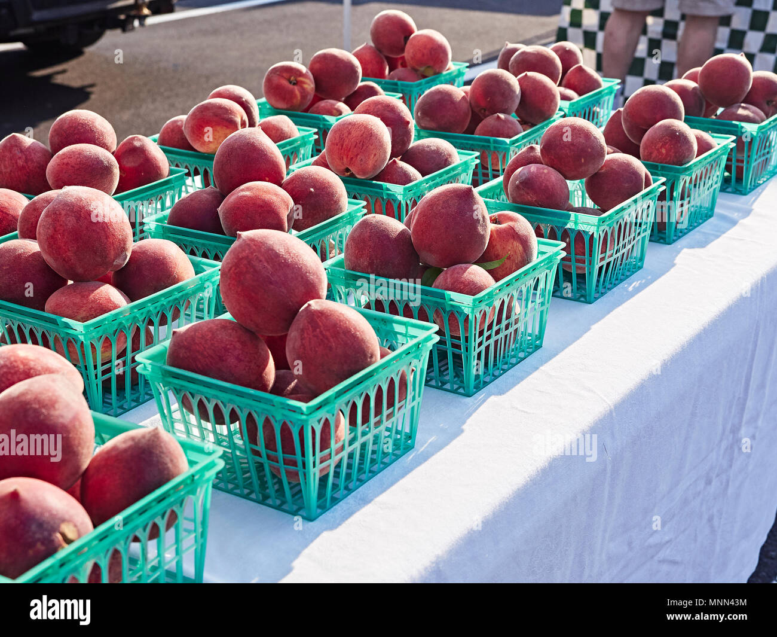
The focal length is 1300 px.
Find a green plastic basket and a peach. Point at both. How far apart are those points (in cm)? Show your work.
Green plastic basket: pixel (306, 463), depth ≈ 91.3 cm
Peach: pixel (220, 359), depth ≈ 94.2 cm
Gap in the image plane ≈ 9.6 cm
Depth gap = 94.2 - 91.3 = 2.9 cm
Total distance = √(gap in the image plane² + depth gap²) = √(9.6² + 2.9²) = 10.0 cm
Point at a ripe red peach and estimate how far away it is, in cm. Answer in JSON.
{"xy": [83, 168], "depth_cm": 122.4}
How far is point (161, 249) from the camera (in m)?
1.09
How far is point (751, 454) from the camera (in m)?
1.35
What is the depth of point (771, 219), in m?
1.43
